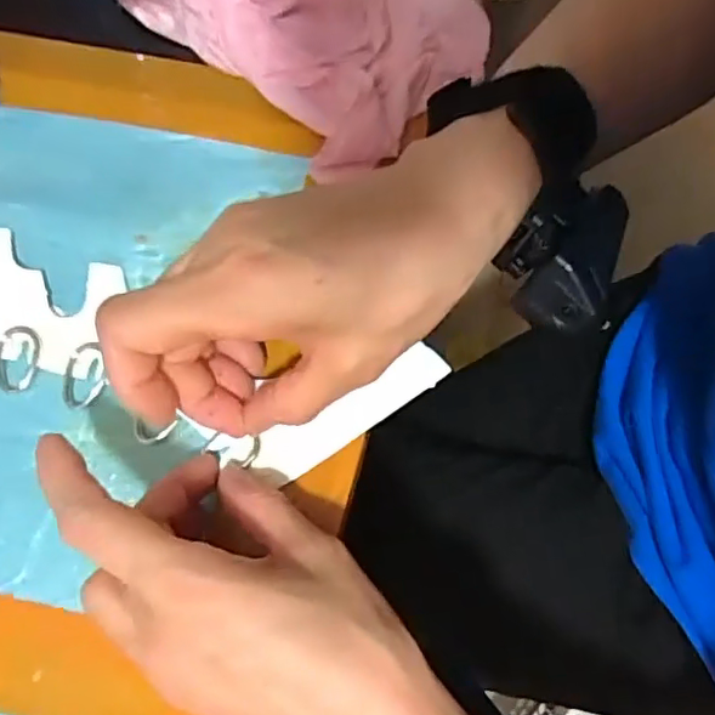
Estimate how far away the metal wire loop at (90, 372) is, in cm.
29.3
